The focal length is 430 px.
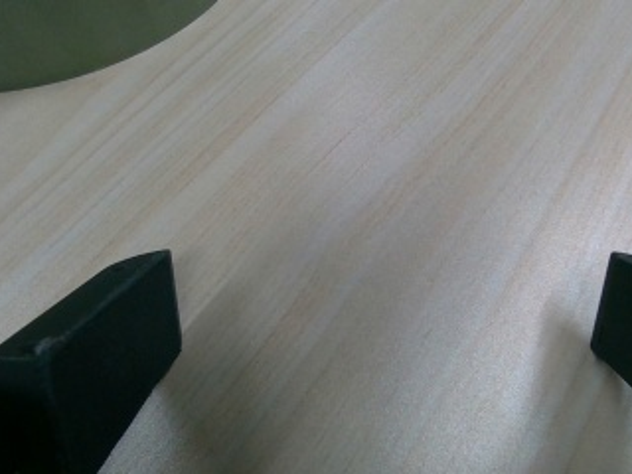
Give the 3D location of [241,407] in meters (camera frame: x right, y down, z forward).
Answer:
(-0.016, 0.038, 0.096)

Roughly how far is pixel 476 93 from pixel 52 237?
0.129 m

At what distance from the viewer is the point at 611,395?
90 millimetres

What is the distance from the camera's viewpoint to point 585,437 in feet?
0.286

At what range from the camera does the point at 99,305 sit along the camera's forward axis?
0.214 feet

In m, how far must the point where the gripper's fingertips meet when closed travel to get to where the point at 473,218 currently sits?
0.025

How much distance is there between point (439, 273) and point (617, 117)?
0.256 feet

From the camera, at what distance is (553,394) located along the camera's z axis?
9.1 centimetres

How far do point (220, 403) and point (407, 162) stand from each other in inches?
3.11

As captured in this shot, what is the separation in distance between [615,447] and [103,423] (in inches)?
3.87

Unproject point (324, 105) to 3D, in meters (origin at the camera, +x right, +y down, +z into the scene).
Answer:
(0.003, -0.041, 0.132)

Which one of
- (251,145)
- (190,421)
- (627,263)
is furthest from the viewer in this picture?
(251,145)

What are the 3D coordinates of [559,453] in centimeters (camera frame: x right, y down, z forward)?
(5.2, 4.6, 8.6)

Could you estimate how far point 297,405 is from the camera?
95mm

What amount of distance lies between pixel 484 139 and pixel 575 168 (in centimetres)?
2.7

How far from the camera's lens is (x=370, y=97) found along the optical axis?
13.3 cm

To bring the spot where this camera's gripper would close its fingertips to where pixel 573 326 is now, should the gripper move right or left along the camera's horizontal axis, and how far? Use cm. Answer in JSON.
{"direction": "right", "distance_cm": 4.3}

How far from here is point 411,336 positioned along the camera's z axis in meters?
0.099

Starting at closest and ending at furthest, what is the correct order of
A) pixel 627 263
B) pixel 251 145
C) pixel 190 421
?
pixel 627 263, pixel 190 421, pixel 251 145

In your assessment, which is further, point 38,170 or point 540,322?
point 38,170

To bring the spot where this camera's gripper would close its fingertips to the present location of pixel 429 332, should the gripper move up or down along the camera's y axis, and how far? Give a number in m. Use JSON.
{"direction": "down", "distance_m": 0.021}

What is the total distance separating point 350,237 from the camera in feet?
0.367

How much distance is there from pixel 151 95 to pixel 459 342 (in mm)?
117

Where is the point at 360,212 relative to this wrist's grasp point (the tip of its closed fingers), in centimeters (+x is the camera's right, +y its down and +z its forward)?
(-0.6, -0.9, 0.4)

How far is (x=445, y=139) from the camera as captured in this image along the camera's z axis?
124 mm

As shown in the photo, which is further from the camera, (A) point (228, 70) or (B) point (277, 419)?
(A) point (228, 70)

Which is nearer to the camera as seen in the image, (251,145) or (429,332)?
(429,332)
